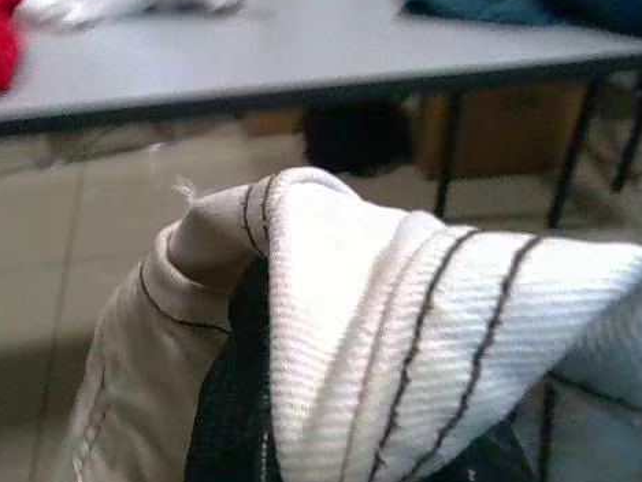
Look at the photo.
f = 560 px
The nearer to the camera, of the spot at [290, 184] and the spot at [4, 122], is the spot at [290, 184].
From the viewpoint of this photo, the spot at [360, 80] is 46.7 centimeters away.
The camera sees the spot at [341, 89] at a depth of 46.5 centimeters.
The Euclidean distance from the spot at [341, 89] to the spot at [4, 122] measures 26.5 centimeters.
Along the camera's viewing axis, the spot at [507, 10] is 57.1 centimeters out.
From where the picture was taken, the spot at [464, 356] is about 5.6 centimeters away.
